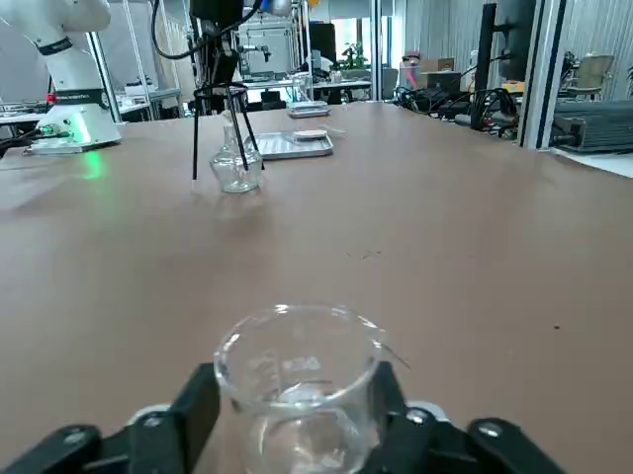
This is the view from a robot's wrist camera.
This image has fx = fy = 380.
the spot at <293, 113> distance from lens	1.377 m
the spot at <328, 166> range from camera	0.681 m
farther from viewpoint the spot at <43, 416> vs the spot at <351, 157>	the spot at <351, 157>
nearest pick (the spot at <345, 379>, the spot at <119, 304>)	the spot at <345, 379>
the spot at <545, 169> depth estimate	0.579 m
